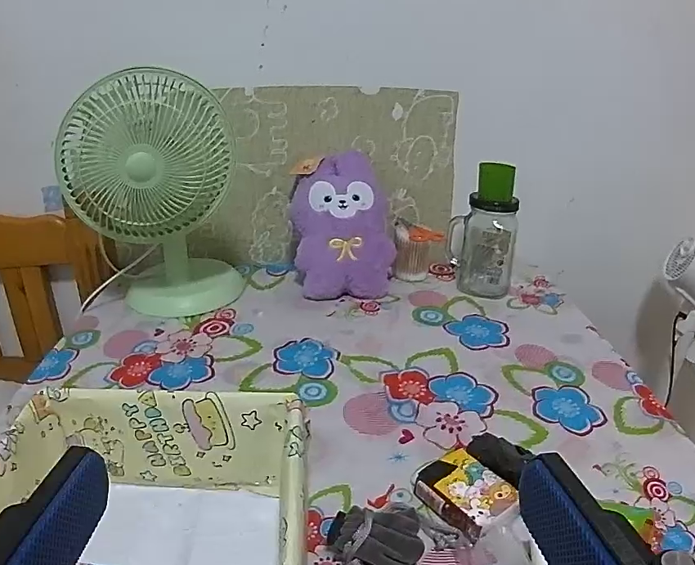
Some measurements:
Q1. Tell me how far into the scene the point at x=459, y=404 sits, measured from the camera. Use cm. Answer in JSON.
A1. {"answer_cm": 47.7}

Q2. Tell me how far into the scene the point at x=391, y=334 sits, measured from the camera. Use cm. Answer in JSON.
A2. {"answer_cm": 60.7}

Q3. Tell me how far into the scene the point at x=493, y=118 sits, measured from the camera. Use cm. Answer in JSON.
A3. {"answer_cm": 75.7}

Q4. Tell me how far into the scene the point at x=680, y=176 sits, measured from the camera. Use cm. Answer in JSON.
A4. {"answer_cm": 81.0}

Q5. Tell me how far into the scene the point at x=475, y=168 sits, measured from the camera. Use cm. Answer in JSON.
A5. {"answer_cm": 78.9}

